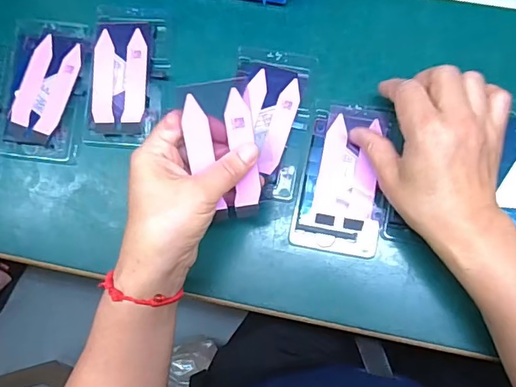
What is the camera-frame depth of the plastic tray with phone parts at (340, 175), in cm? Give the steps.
Edge pixels: (358, 108), (330, 254)
Actual size across the line of sight ≈ 12.5 cm
Apparent size = √((358 − 330)² + (254 − 108)²) = 149 px
Focal length ≈ 460 px
Distance = focal length × actual size / apparent size = 460 × 12.5 / 149 = 38.6 cm
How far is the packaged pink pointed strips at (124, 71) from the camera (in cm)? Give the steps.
Edge pixels: (122, 25), (117, 130)
Actual size across the line of sight ≈ 9.6 cm
Apparent size = √((122 − 117)² + (130 − 25)²) = 105 px
Distance = focal length × actual size / apparent size = 460 × 9.6 / 105 = 42.1 cm
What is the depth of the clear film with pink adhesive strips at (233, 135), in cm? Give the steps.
Edge pixels: (231, 87), (247, 209)
Actual size across the line of sight ≈ 8.9 cm
Apparent size = √((247 − 231)² + (209 − 87)²) = 123 px
Distance = focal length × actual size / apparent size = 460 × 8.9 / 123 = 33.3 cm
